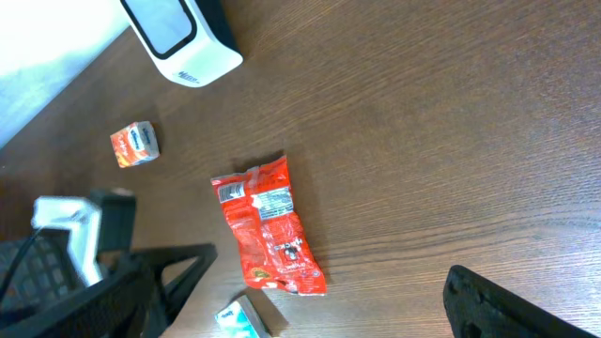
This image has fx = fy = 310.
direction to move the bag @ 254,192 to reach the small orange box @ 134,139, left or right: left
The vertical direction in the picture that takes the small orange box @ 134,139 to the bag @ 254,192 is down.
